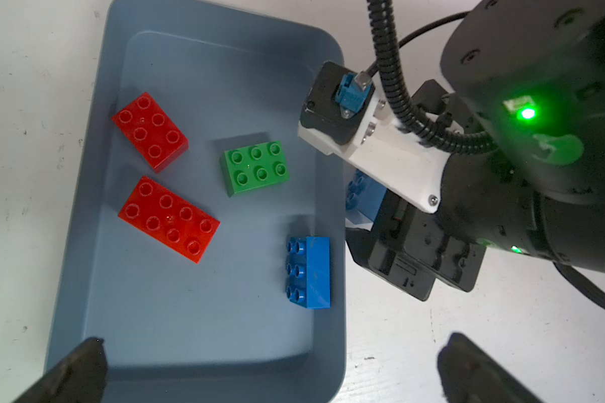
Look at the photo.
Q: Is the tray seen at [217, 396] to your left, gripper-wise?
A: Yes
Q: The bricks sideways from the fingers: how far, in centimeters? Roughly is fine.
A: 8 centimeters to the left
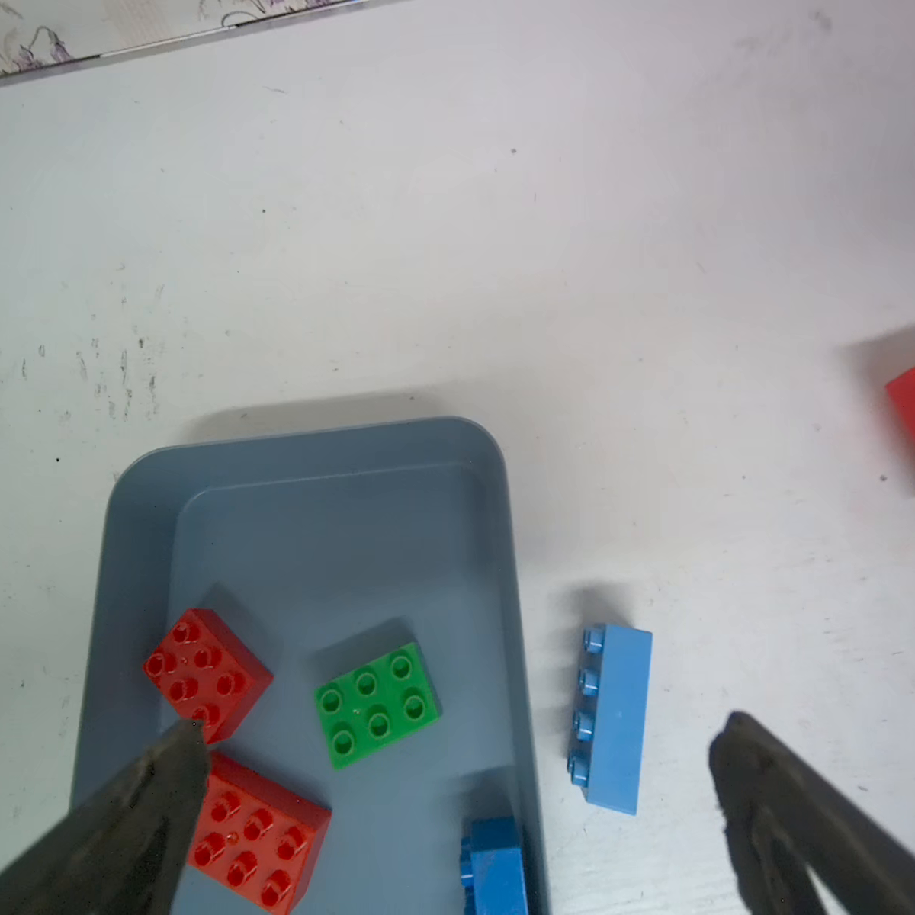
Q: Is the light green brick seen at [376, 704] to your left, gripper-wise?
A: Yes
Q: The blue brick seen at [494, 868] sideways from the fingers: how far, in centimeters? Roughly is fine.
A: 1 centimeter to the right
